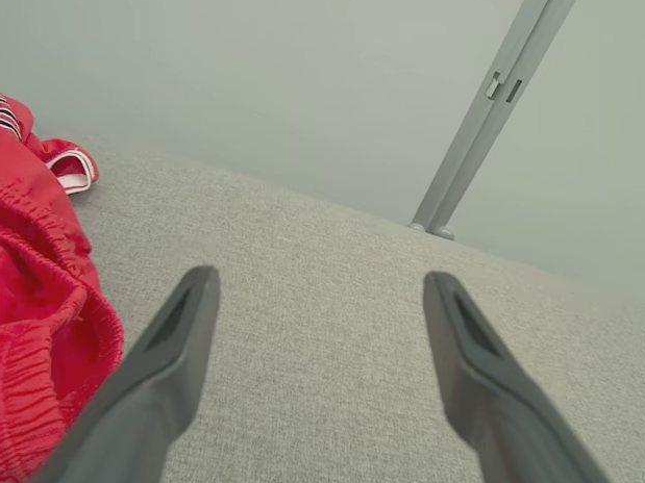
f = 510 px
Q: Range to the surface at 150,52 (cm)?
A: 68.2 centimeters
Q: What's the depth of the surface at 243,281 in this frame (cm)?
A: 32.3 centimeters
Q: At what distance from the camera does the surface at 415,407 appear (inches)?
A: 11.2 inches
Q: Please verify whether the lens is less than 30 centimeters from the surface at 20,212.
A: yes
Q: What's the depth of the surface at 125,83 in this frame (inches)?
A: 27.6 inches
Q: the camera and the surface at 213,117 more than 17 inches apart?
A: yes
